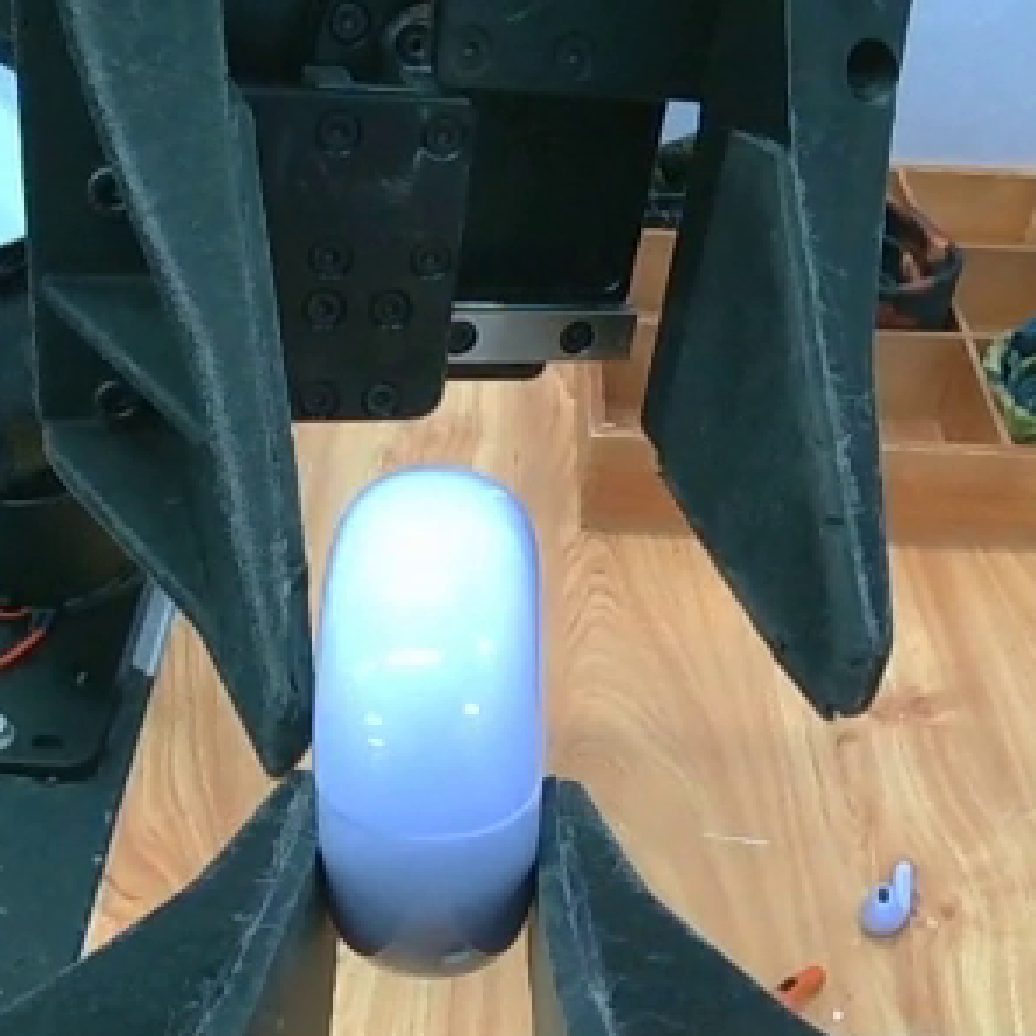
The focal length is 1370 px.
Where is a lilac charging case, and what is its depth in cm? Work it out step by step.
Position in the image: (432, 642)
Edges: (428, 470), (428, 971)
Apparent size = 971 - 470 = 501 px
Actual size ≈ 4.5 cm
Depth = focal length · actual size / apparent size = 1370 · 4.5 / 501 = 12.3 cm
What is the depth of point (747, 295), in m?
0.18
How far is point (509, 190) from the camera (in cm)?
20.6
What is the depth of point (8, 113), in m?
0.43
